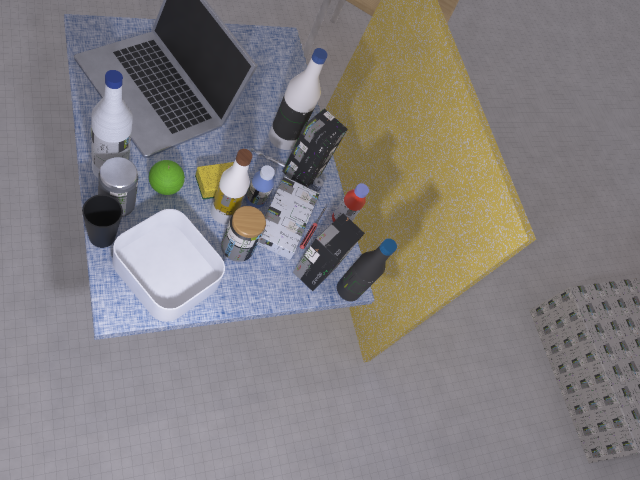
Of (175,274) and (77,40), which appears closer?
(175,274)

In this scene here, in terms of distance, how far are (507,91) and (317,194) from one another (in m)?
1.757

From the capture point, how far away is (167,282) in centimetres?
126.8

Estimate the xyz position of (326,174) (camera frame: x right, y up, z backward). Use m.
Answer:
(0.016, 0.163, -1.527)

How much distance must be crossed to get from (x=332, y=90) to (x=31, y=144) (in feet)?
3.789

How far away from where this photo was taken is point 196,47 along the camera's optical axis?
4.763 ft

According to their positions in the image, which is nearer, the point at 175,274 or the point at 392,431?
the point at 175,274

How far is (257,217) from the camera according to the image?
125.8cm

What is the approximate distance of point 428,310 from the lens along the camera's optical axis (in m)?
1.615

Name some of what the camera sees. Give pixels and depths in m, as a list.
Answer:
- bottle (298, 103): 1.369 m
- box (328, 251): 1.229 m

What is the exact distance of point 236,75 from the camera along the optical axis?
1394 mm

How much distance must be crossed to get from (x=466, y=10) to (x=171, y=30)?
1.984 meters

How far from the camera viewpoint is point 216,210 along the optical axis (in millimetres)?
1340

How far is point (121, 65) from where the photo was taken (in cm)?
146.5

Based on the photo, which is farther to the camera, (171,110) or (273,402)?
(273,402)

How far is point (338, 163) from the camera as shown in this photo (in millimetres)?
2068

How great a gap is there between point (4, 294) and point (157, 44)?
84.0cm

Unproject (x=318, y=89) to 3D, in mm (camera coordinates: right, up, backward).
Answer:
(-3, 335, -1362)
